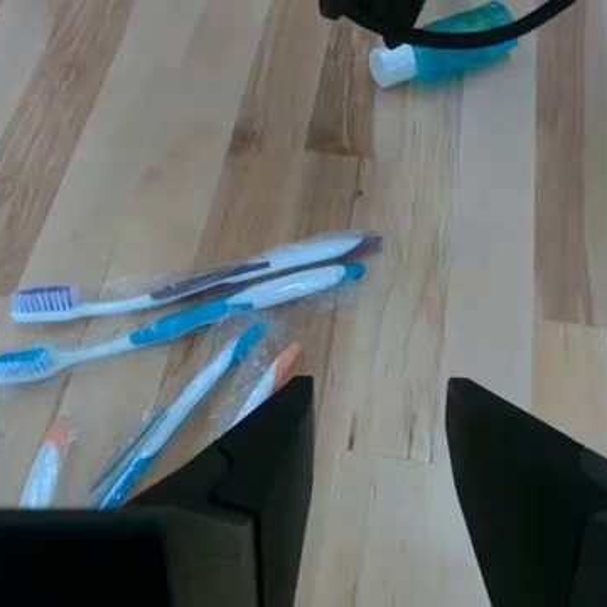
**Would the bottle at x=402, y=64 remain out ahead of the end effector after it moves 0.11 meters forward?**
yes

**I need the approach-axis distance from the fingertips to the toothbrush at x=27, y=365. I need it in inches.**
5.0

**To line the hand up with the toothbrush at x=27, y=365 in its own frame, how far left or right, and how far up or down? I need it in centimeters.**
left 14.9 / down 5.8

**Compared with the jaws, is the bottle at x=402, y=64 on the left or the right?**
right

